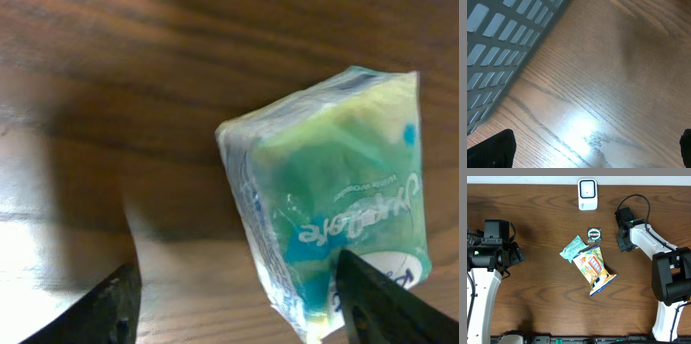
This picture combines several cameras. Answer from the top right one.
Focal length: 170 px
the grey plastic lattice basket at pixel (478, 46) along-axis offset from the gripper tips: 0.095 m.
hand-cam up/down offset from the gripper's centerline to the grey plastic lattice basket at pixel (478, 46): 0.026 m up.
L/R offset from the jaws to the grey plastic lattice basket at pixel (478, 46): 0.116 m left.
